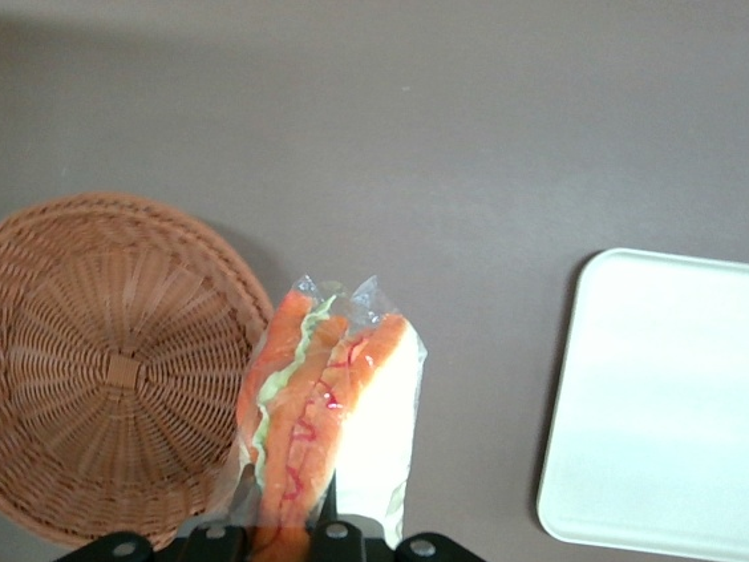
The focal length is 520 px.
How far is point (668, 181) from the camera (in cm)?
43.5
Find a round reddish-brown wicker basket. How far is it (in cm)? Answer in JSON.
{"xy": [88, 385], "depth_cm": 44.9}
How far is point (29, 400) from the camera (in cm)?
45.1
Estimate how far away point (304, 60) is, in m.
0.428
